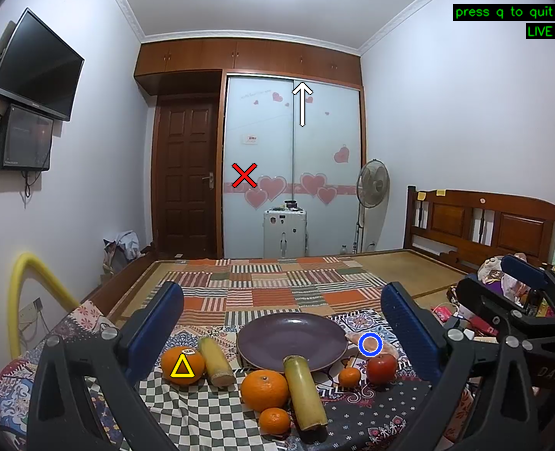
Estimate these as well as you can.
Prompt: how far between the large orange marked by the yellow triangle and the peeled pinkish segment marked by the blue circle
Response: That's roughly 305 millimeters.

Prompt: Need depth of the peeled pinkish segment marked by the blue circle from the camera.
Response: About 352 millimeters from the camera.

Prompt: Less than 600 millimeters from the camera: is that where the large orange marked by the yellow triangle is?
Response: Yep.

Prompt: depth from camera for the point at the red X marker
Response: Approximately 2278 millimeters.

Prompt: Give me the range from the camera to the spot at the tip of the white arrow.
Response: It's 2200 millimeters away.

